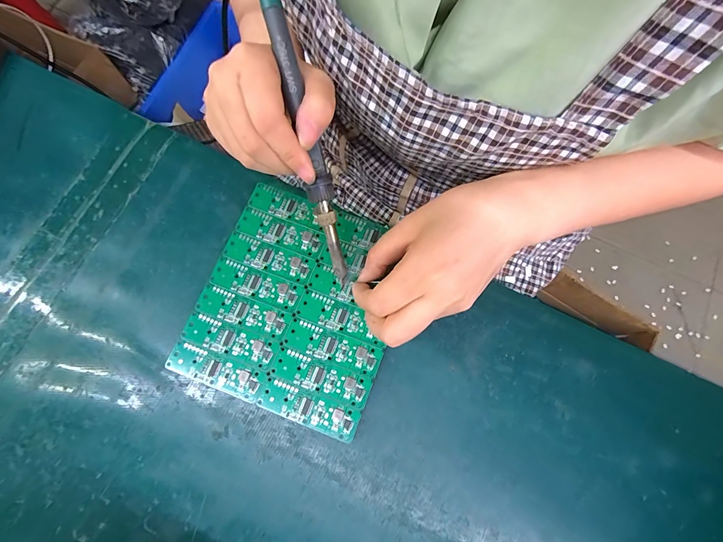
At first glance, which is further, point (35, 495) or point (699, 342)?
point (699, 342)

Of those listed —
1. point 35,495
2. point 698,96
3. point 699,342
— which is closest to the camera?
point 698,96

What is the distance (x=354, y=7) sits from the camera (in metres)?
0.188

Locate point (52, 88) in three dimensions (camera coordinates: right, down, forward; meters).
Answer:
(-0.276, -0.163, 0.304)

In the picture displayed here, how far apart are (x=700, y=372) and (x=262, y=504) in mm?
1191

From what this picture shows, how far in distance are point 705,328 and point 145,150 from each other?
4.319ft

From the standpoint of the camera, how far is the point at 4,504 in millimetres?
219

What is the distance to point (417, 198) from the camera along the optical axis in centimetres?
33.0

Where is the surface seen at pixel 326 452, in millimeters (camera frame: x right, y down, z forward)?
(-24, 124, 232)

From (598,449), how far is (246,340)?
254mm

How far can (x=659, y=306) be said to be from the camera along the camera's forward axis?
94.1 centimetres

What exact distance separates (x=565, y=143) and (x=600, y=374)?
0.167 m

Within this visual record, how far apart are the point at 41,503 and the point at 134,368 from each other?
95mm

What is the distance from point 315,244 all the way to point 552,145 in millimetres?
164

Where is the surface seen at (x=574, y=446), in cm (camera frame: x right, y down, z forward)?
(14.6, 12.1, 23.4)

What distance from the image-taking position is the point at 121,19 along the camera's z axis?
810mm

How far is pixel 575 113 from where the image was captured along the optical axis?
172 millimetres

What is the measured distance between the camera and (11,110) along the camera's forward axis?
294mm

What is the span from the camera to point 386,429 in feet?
0.772

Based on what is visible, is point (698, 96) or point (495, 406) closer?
point (698, 96)

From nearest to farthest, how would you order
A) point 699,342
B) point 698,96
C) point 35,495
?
point 698,96 < point 35,495 < point 699,342

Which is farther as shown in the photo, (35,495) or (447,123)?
(35,495)

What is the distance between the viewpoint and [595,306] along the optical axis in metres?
0.745
